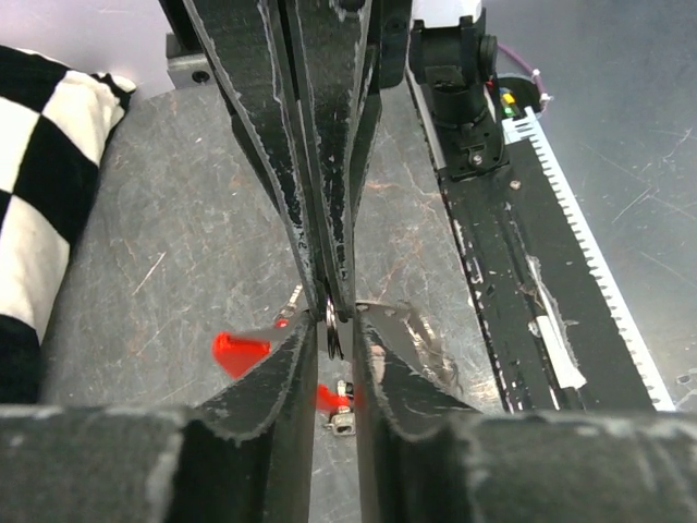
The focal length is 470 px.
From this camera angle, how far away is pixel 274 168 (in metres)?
0.112

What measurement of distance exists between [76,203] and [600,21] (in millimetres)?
762

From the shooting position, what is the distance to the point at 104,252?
0.658m

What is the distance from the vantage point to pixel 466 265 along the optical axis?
1.642 feet

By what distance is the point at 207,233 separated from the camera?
623 mm

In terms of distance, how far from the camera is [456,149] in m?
0.565

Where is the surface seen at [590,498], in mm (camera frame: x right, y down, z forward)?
(15, 15, 30)

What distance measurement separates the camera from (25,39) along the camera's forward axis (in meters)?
0.750

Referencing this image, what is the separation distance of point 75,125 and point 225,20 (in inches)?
28.20

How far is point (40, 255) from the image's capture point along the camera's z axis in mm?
570

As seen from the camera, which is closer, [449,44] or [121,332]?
[449,44]

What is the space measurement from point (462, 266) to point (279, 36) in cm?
43.0

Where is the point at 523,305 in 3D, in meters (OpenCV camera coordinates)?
(0.171, 0.043, 0.463)

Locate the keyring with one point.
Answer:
(333,325)

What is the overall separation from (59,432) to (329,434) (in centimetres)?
44.9

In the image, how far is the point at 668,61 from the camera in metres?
0.558

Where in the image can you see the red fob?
(240, 351)

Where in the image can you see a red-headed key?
(335, 400)

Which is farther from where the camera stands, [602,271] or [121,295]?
[121,295]

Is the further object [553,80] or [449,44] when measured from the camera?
[553,80]
